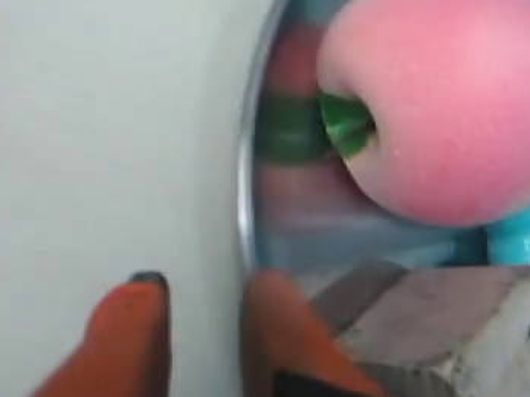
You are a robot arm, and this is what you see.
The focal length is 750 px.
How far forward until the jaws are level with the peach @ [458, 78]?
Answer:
Roughly 0.097m ahead of the tips.
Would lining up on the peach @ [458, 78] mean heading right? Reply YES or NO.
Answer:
YES
